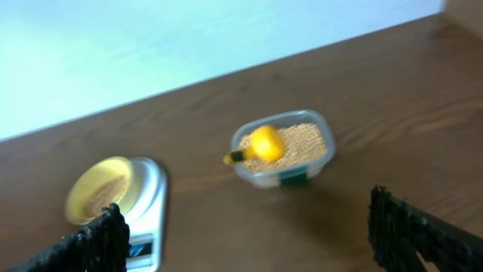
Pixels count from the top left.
camera to the yellow scoop at <266, 148> distance pls
Round it.

39 centimeters.

The yellow scoop at <266, 148>, left of the hand or right of it?

Right.

